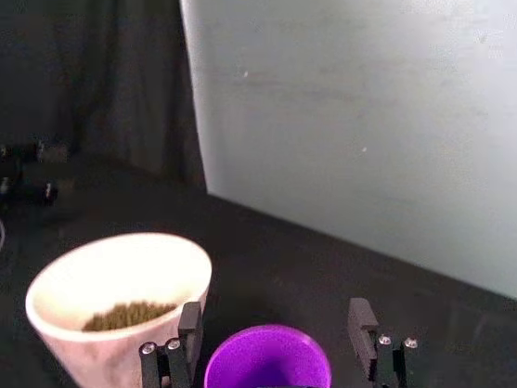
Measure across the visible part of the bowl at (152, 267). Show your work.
Real size: about 12.8 cm
Edge pixels: (66, 369), (160, 234)
Apparent size = sqrt((160 - 66)^2 + (369 - 234)^2) = 165 px
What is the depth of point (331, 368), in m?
0.295
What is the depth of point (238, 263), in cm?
43.7
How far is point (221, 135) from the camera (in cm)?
100.7
